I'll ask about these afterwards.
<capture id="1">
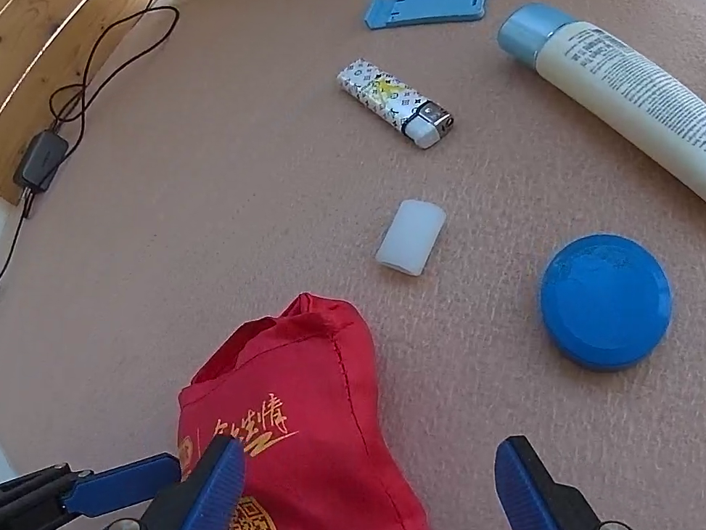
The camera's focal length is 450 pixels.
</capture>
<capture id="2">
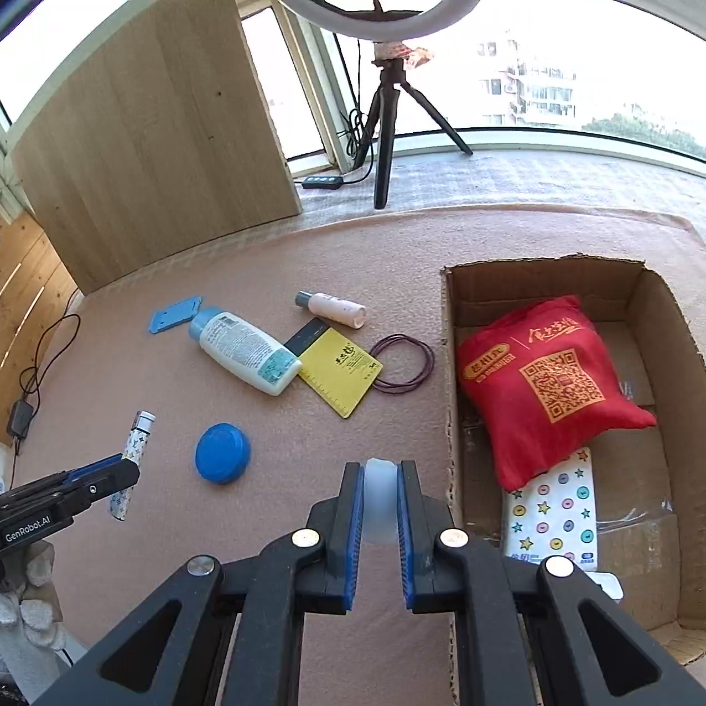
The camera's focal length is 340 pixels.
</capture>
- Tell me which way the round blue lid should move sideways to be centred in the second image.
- Right.
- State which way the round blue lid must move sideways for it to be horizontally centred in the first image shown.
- Left.
